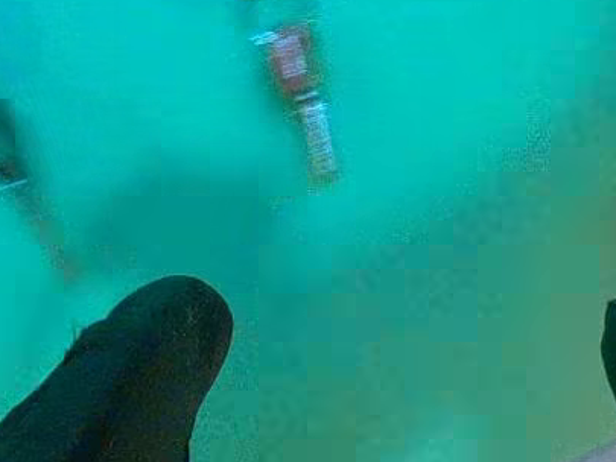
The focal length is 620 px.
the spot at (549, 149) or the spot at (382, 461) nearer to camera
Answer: The spot at (549, 149).
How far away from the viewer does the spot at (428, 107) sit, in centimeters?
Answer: 19.2cm.
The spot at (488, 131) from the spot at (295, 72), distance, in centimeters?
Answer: 7.1cm.
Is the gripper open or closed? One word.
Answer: Open
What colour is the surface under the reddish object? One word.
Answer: Teal
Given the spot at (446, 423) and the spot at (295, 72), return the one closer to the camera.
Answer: The spot at (295, 72).
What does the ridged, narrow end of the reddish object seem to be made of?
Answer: It looks like shiny metal.
